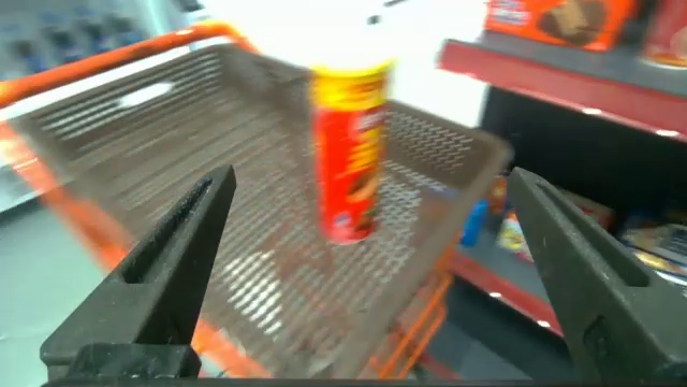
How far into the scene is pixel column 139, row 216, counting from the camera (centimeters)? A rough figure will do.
about 42 centimeters
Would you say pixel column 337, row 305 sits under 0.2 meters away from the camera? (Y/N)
N
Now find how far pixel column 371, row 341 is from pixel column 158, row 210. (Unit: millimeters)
about 317 millimeters
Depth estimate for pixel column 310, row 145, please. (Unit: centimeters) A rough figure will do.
about 51 centimeters
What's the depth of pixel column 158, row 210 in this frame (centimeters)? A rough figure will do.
about 43 centimeters
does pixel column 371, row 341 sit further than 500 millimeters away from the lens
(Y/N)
N
